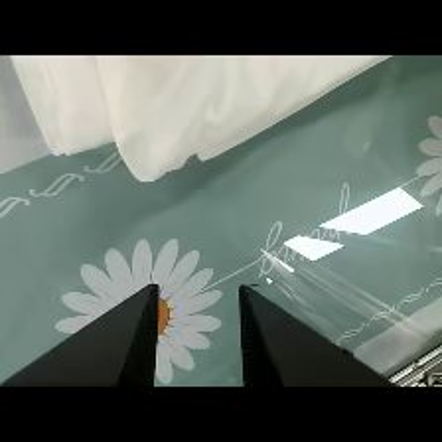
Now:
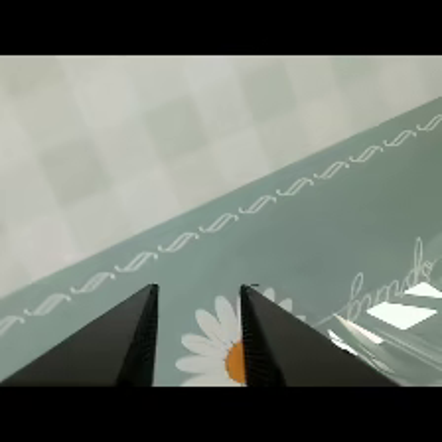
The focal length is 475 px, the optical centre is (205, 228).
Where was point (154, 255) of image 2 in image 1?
[26, 201]
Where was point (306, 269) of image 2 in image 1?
[217, 217]
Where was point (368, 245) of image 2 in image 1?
[289, 190]
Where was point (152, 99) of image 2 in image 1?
out of view
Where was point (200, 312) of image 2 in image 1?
[87, 268]
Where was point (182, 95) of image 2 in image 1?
out of view
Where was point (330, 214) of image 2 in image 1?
[248, 153]
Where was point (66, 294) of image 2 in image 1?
out of view
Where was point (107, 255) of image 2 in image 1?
out of view
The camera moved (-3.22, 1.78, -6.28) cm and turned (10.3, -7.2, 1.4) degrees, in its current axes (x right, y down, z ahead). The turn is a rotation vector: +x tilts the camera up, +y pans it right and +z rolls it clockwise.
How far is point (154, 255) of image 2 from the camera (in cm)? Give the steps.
Same point in image 1: (26, 201)
Lens distortion: small
Corrected for the turn = (26, 201) rotated by (-10.3, 7.2, -1.4) degrees = (91, 290)
Parallax in x = 91 − 154 = -63 px
Pixels from centre = 91 − 205 = -114 px
Depth = (focal length × move right − pixels from centre × move ahead) ÷ parallax = (475 × (-3.22) − (-114) × (-6.28)) ÷ (-63) = (-1529.5 − 715.92) ÷ (-63) = -2245.42 ÷ (-63) = 35.6 cm
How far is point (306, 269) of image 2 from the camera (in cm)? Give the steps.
Same point in image 1: (217, 217)
Lens distortion: small
Corrected for the turn = (217, 217) rotated by (-10.3, 7.2, -1.4) degrees = (279, 302)
Parallax in y = 302 − 269 = 33 px
Pixels from centre = 302 − 228 = 74 px
Depth = (focal length × move down − pixels from centre × move ahead) ÷ parallax = (475 × 1.78 − 74 × (-6.28)) ÷ 33 = (845.5 − (-464.72)) ÷ 33 = 1310.22 ÷ 33 = 39.7 cm
